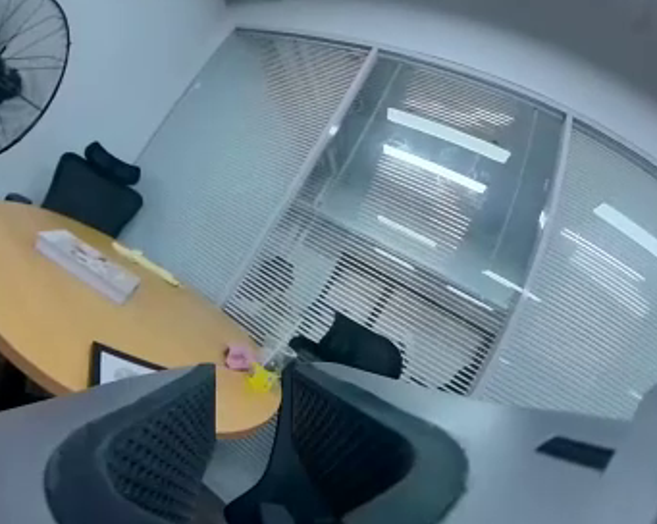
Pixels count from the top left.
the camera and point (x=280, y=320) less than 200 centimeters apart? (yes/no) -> yes
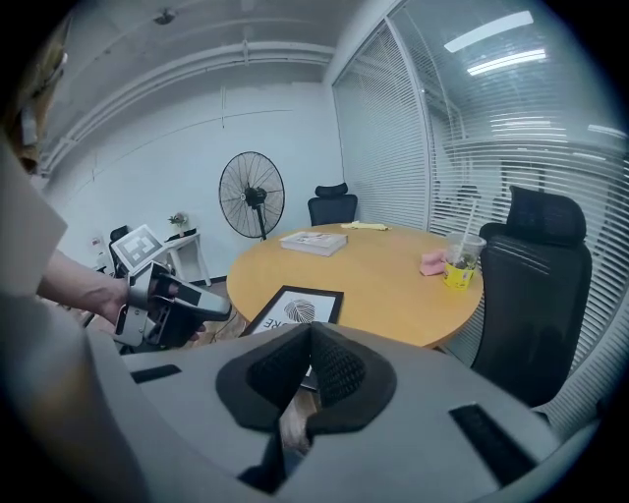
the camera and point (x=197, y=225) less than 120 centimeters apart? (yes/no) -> no
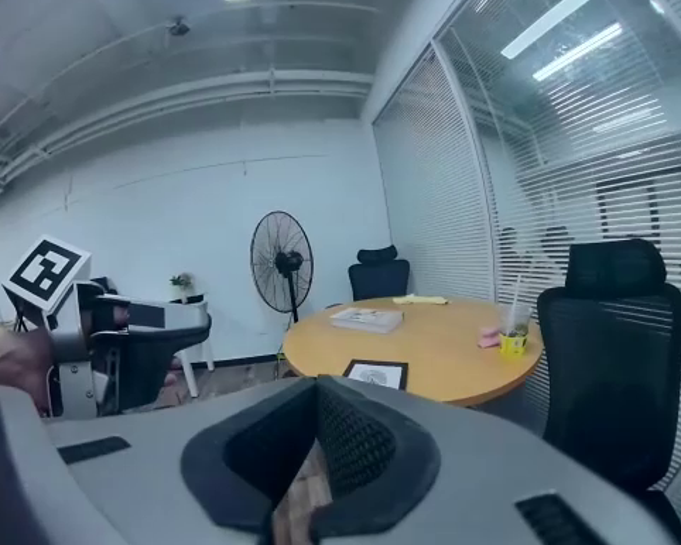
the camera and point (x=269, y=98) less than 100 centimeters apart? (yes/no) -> no
